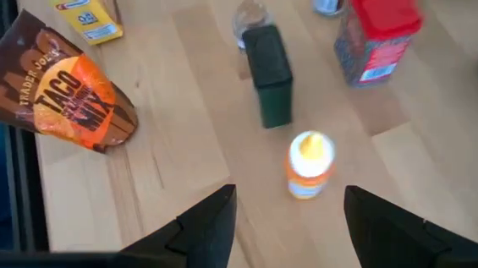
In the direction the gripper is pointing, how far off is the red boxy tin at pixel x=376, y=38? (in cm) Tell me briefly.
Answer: Approximately 14.1 centimeters.
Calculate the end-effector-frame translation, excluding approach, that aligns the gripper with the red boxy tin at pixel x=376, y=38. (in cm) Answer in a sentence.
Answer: It needs 7.7 centimeters to the right and 6.3 centimeters up.
